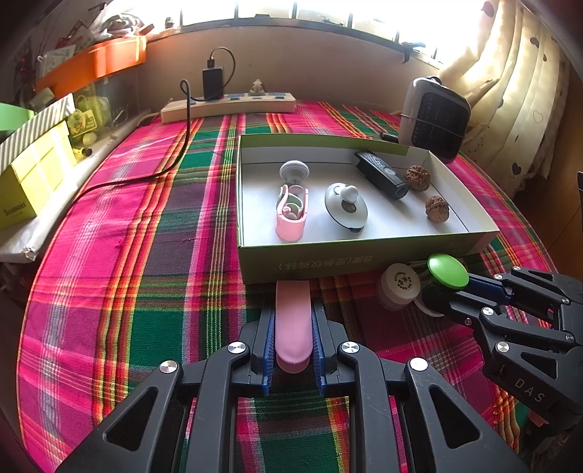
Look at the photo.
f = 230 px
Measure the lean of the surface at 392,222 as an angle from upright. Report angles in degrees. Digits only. 90
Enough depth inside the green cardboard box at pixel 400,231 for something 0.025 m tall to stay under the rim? yep
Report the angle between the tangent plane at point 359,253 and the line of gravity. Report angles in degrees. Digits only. 0
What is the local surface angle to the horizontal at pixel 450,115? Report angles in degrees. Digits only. 83
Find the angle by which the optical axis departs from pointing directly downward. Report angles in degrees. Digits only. 42
